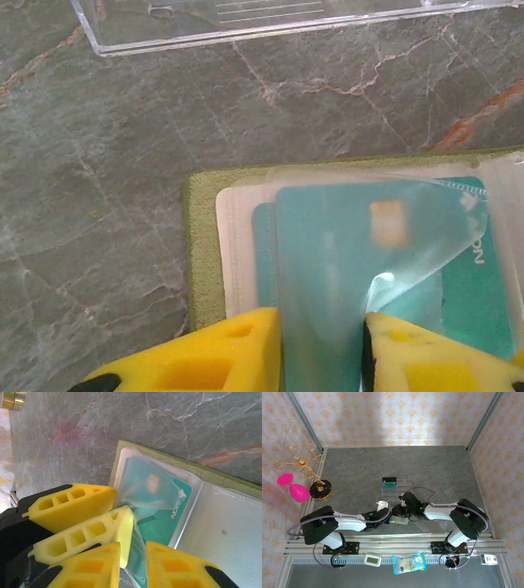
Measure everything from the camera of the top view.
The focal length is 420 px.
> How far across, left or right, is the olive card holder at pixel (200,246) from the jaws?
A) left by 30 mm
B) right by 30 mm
A
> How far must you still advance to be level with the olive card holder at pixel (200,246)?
16 mm
